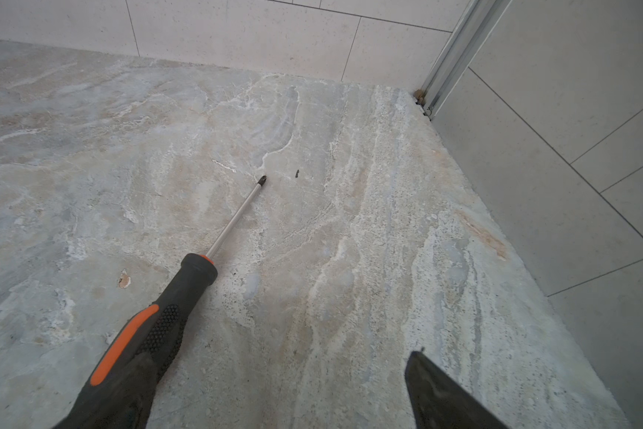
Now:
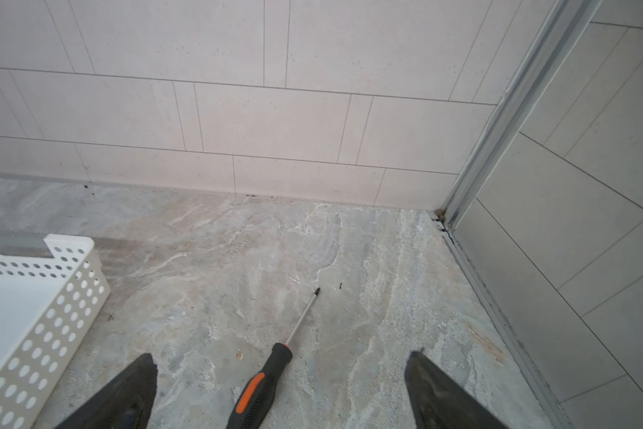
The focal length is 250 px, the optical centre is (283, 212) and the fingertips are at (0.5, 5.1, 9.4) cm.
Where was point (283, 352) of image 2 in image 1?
[198, 270]
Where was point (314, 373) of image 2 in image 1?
[255, 295]
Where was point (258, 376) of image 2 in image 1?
[145, 312]
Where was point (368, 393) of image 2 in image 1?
[339, 314]
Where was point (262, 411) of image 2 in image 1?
[148, 369]
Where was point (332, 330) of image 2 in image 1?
[284, 232]
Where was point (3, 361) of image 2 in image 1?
out of view
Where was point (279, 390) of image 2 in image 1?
[194, 328]
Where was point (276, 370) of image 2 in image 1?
[182, 299]
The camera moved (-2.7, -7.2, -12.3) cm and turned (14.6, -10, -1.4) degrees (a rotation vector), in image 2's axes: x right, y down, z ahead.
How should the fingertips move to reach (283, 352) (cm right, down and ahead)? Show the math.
Same point in image 1: (198, 270)
Lens distortion: small
With the camera's turn undone = (198, 270) rotated by (-14.6, 10, 1.4) degrees = (237, 337)
Shift in x = 237 - 283 = -46 px
Pixels from centre = 237 - 283 = -46 px
Depth = (focal length × move right - pixels from centre × move ahead) / shift = (250 × (-2.7) - (-46) × (-12.3)) / (-46) = (-675 - 565.8) / (-46) = -1240.8 / (-46) = 27.0 cm
Right of the camera ≈ 0.0 cm
Down from the camera ≈ 14.1 cm
Offset = (right, down, depth) - fingertips = (0.0, 14.1, 27.0) - (0.5, 5.1, 9.4) = (-0.5, 9.0, 17.6) cm
Between the fingers? no
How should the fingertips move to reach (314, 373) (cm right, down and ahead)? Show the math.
Same point in image 1: (255, 295)
Lens distortion: small
With the camera's turn undone = (255, 295) rotated by (-14.6, 10, 1.4) degrees = (295, 373)
Shift in x = 295 - 314 = -19 px
Pixels from centre = 295 - 283 = 12 px
Depth = (focal length × move right - pixels from centre × move ahead) / shift = (250 × (-2.7) - 12 × (-12.3)) / (-19) = (-675 - (-147.6)) / (-19) = -527.4 / (-19) = 27.8 cm
Right of the camera ≈ 3.4 cm
Down from the camera ≈ 16.7 cm
Offset = (right, down, depth) - fingertips = (3.4, 16.7, 27.8) - (0.5, 5.1, 9.4) = (2.9, 11.6, 18.4) cm
Between the fingers? no
